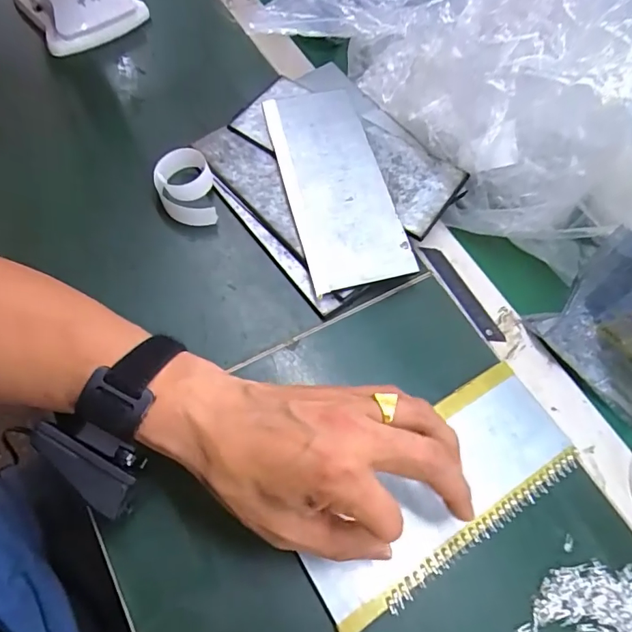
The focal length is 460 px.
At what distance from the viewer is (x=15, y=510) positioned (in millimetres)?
407

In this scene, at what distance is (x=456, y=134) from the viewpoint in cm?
41.2

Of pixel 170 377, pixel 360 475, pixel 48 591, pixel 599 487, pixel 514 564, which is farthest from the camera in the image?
pixel 48 591

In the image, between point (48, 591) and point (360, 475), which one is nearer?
point (360, 475)

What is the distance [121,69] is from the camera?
0.456 meters

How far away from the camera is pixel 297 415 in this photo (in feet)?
0.786

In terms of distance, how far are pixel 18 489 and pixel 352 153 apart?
17.40 inches

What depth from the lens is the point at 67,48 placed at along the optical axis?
1.480 feet

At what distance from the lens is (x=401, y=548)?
279 millimetres

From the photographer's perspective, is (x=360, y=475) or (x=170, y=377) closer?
(x=360, y=475)

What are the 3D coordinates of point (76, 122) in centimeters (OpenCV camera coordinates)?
(-22.4, -18.1, 43.2)

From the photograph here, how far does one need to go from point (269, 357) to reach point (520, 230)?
0.761 feet

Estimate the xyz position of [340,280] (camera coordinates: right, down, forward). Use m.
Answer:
(0.019, -0.027, 0.352)

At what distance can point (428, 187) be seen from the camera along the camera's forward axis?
395mm

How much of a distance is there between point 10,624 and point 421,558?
1.101 feet

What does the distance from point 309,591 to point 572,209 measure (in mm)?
340

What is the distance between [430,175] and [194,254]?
211 millimetres

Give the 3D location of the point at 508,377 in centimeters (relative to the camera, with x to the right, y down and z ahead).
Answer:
(14.3, 4.6, 34.2)

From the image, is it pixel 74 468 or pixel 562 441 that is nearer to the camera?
pixel 74 468

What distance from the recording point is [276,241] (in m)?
0.376

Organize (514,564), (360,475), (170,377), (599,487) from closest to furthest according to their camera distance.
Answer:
1. (360,475)
2. (170,377)
3. (514,564)
4. (599,487)

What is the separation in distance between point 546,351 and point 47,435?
352 millimetres

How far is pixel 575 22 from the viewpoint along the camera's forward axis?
0.292 meters
